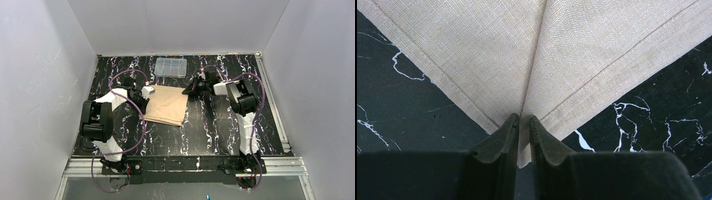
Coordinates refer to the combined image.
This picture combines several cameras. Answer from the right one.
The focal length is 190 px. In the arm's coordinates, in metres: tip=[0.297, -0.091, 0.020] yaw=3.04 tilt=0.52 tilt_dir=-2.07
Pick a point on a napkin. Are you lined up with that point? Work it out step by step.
Napkin: at (497, 44)
Going straight down, the gripper lands at: (523, 117)
Offset right in the image ≈ -0.017 m
Offset up in the image ≈ 0.056 m
Image right, in the arm's axes = (cos(yaw), sin(yaw)) = (cos(3.04), sin(3.04)) = (-0.995, 0.101)
Image up, in the arm's axes = (-sin(yaw), cos(yaw)) = (-0.101, -0.995)
Move = offset right × image right + offset up × image up = -0.017 × (-0.995, 0.101) + 0.056 × (-0.101, -0.995) = (0.011, -0.057) m
Target = tip + move = (0.297, -0.091) + (0.011, -0.057) = (0.308, -0.148) m
Length of the move = √(0.011² + (-0.057)²) = 0.058 m
Lined up (within 0.02 m)? 0.058 ≥ 0.02, so no
